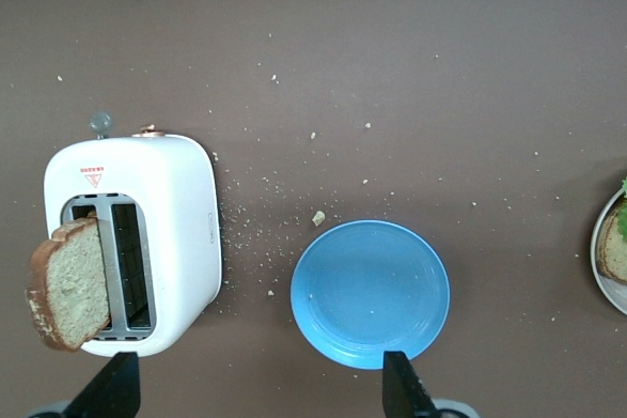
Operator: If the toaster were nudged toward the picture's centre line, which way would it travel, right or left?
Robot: right
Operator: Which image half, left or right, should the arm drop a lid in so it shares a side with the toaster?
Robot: left
